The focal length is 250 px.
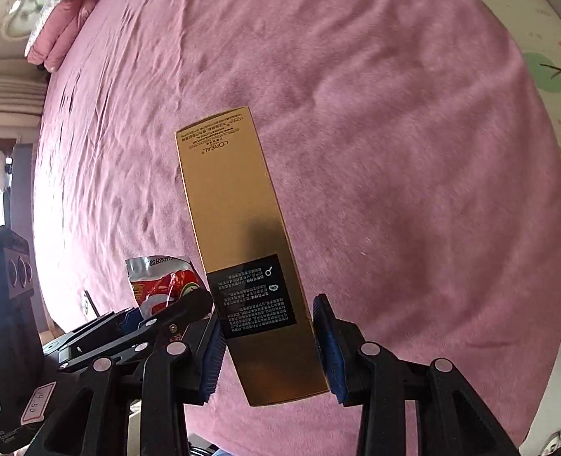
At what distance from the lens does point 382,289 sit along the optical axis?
17.5cm

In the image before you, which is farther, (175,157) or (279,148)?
(175,157)

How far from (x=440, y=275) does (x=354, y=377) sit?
132mm

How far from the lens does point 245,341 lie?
100 mm

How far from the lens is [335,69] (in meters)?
0.19

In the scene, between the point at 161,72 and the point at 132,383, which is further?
the point at 161,72

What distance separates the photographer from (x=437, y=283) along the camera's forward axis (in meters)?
0.16

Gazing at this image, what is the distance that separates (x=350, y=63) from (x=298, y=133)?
0.265 feet

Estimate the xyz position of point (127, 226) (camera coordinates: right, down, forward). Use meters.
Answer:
(-0.235, -0.004, 0.339)

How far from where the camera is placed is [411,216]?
16.5 centimetres

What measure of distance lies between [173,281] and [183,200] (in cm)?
11.0

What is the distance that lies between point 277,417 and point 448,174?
276 millimetres

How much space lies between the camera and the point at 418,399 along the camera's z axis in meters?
0.06

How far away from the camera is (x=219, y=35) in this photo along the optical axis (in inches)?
9.42

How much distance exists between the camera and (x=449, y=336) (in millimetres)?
148

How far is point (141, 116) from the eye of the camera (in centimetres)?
31.8

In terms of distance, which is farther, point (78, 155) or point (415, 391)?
point (78, 155)

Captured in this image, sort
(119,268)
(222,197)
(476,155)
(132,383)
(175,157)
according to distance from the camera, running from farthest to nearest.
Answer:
1. (119,268)
2. (175,157)
3. (476,155)
4. (222,197)
5. (132,383)

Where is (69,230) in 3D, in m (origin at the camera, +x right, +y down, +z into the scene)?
(-0.574, -0.001, 0.516)

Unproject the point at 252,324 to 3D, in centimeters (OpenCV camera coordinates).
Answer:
(-1.2, 4.1, 10.2)

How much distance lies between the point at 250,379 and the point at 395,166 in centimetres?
16.4

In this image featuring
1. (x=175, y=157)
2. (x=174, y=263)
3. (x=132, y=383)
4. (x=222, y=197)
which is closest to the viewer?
(x=132, y=383)

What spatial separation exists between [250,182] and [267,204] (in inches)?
0.49
